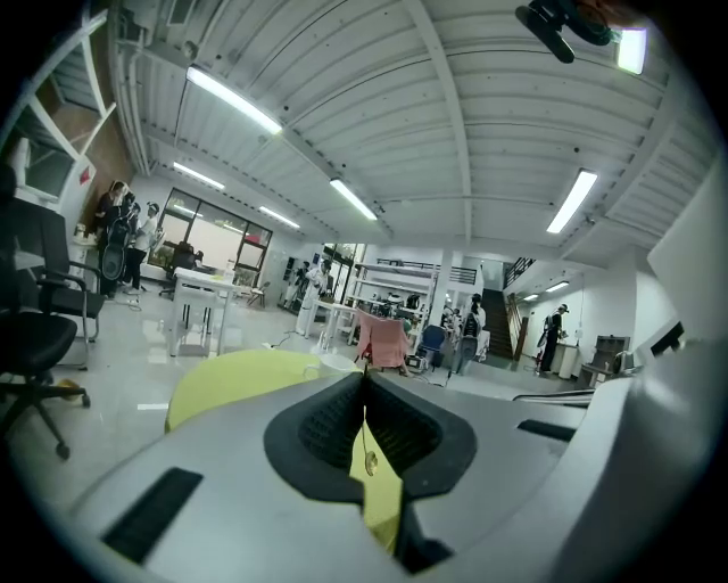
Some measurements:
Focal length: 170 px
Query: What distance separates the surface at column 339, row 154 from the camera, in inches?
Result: The range from the camera to the surface at column 339, row 154 is 90.2 inches.
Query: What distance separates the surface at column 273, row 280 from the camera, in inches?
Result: The range from the camera to the surface at column 273, row 280 is 194.2 inches.
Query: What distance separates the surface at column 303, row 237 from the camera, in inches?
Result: The range from the camera to the surface at column 303, row 237 is 211.5 inches.
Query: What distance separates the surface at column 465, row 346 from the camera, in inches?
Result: The range from the camera to the surface at column 465, row 346 is 121.6 inches.
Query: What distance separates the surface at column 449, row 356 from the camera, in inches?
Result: The range from the camera to the surface at column 449, row 356 is 136.7 inches.
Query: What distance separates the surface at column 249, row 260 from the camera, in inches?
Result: The range from the camera to the surface at column 249, row 260 is 175.0 inches.
